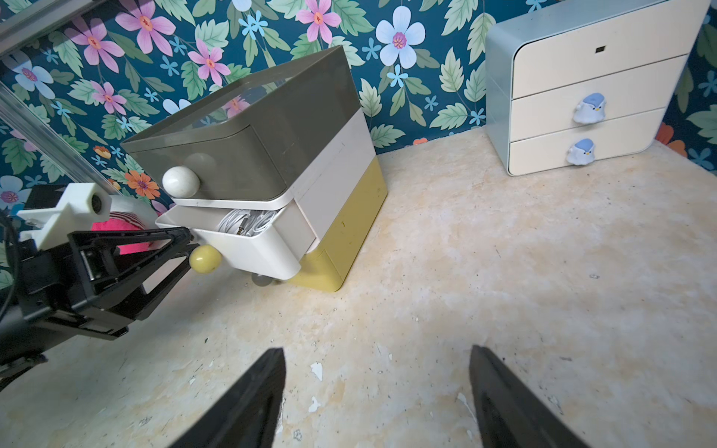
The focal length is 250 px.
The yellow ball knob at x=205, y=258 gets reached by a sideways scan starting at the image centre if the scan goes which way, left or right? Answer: Left.
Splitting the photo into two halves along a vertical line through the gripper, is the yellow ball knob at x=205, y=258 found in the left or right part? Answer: Left.
